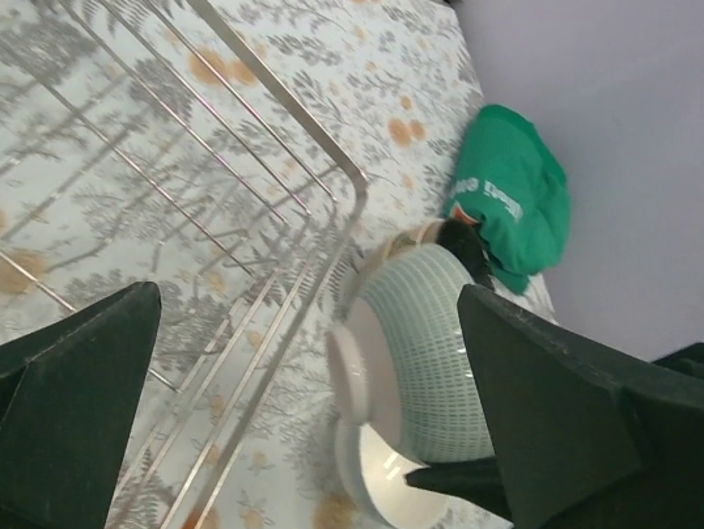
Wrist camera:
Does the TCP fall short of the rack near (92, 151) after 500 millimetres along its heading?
nope
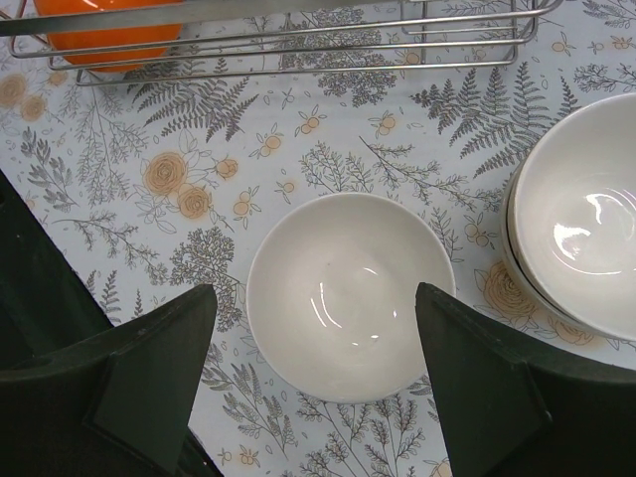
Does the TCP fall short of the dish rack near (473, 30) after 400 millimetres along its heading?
nope
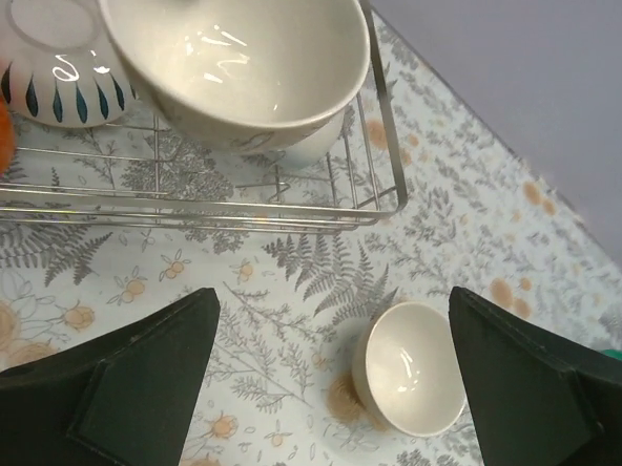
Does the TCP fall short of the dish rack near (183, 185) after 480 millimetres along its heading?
nope
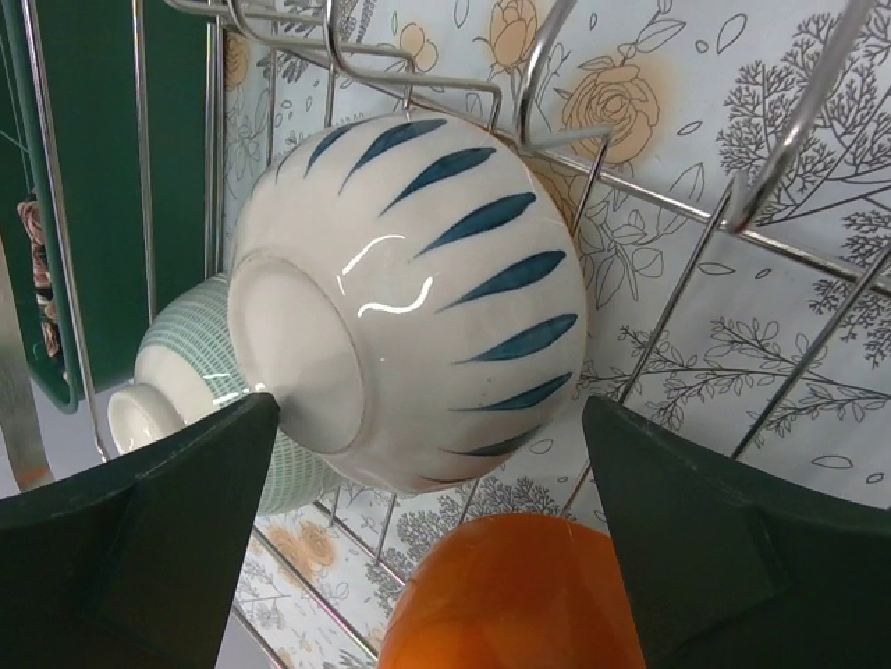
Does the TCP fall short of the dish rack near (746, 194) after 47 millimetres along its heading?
nope
